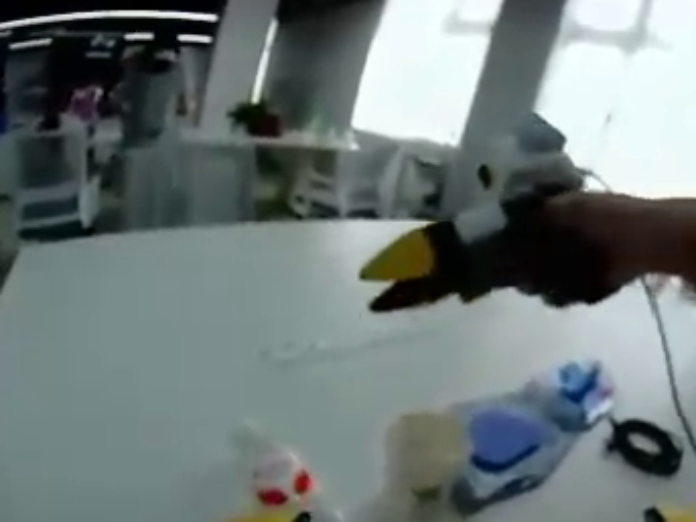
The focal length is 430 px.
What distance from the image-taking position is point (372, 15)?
4.346 meters

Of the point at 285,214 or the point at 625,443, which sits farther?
the point at 285,214

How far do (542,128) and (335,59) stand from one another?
512.3cm

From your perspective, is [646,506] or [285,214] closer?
[646,506]

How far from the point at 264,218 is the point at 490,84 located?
87.84 inches

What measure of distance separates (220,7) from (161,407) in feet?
19.717

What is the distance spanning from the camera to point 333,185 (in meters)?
3.029

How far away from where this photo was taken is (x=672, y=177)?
6.416 feet

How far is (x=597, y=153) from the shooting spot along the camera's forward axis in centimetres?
238.7

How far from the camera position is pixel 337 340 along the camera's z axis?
613 mm

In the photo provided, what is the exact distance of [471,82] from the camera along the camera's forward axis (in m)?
3.268

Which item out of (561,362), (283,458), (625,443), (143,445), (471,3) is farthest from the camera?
(471,3)

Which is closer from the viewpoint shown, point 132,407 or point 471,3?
point 132,407

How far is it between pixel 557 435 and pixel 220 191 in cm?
121.8

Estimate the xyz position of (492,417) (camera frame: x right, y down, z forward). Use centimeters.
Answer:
(16.6, 18.4, 46.3)

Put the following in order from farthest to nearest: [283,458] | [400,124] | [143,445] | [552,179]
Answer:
[400,124] > [143,445] > [283,458] > [552,179]

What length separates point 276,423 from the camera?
0.435 m

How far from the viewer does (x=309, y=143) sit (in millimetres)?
3391

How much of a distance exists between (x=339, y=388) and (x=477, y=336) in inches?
11.51

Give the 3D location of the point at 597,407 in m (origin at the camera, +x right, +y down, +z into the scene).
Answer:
(0.347, 0.203, 0.507)

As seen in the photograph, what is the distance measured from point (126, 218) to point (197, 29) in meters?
5.204

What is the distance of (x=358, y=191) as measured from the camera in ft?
10.233

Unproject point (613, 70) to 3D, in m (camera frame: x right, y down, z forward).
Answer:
(1.597, -1.338, 2.231)
